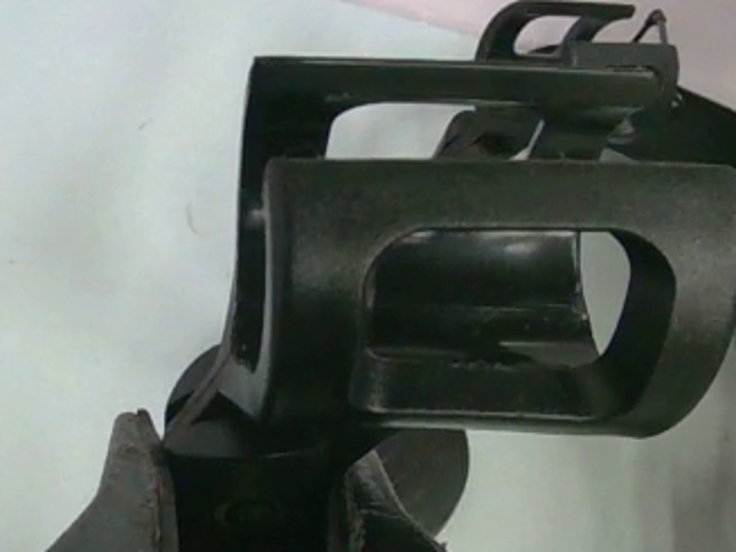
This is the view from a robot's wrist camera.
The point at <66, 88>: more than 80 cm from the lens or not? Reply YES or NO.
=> NO
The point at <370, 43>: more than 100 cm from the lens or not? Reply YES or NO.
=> NO
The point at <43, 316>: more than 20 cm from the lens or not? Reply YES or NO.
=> YES
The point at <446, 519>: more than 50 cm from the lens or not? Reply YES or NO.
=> NO
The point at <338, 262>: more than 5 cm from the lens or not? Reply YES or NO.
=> YES
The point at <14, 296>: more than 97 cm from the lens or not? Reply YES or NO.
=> NO
